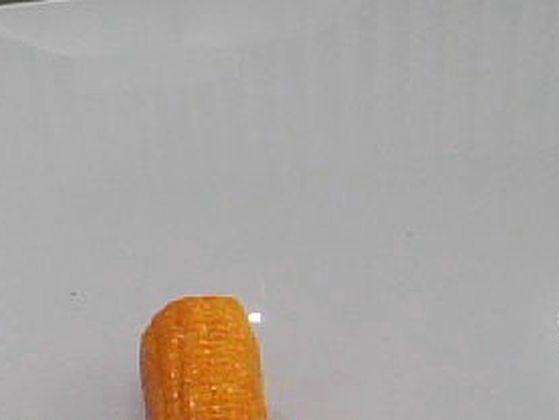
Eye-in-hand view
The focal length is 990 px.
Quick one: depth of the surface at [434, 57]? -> 68.1 centimetres or so.
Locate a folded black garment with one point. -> I don't see any folded black garment in this image.
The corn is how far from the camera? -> Roughly 32.9 centimetres from the viewpoint.
